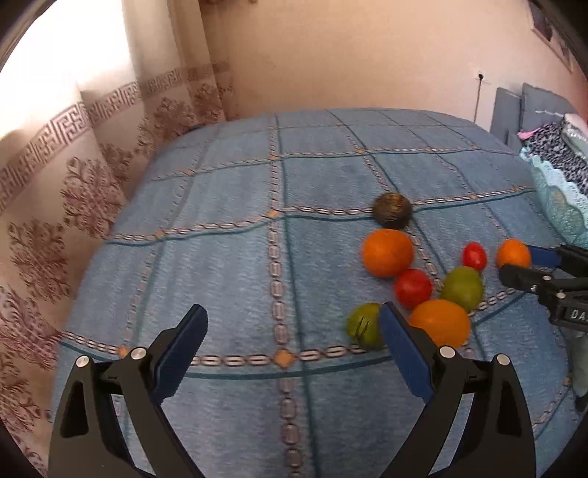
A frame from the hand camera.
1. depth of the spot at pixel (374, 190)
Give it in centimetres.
23.7 centimetres
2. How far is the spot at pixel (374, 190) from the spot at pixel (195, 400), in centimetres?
25.4 centimetres
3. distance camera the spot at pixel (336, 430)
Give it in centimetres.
9.2 centimetres
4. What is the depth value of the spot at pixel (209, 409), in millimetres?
103 millimetres
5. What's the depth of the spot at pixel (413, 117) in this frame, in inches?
16.6 inches
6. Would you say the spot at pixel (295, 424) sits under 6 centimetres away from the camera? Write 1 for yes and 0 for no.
0
